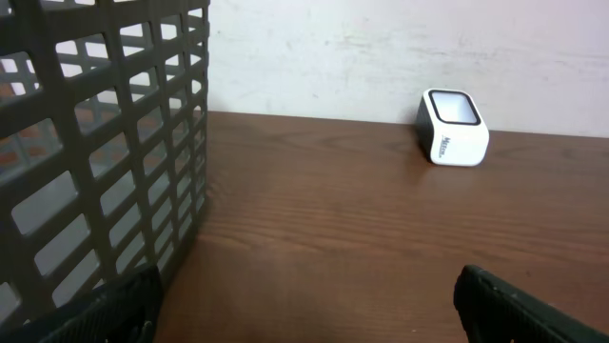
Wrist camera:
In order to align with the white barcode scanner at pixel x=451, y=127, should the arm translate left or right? Should be right.
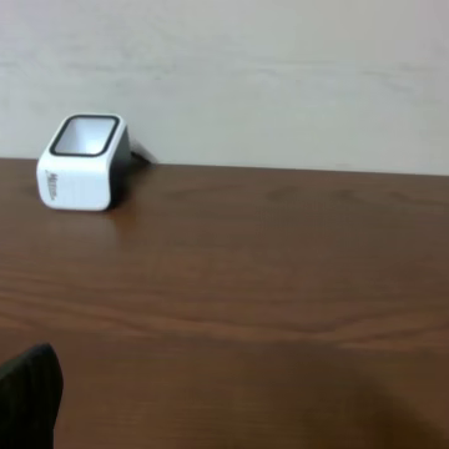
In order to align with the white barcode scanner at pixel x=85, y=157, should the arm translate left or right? Should be left.
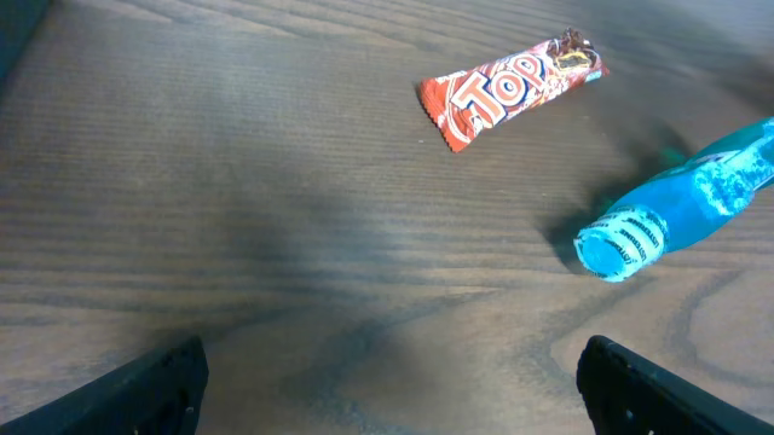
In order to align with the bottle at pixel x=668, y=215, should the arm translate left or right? Should be right.
